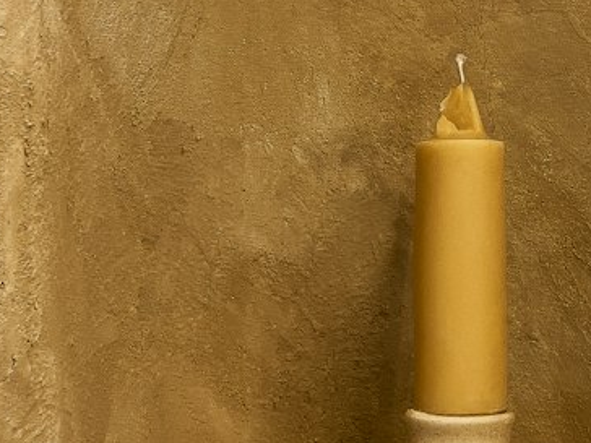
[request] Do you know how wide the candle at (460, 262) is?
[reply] 0.027 m
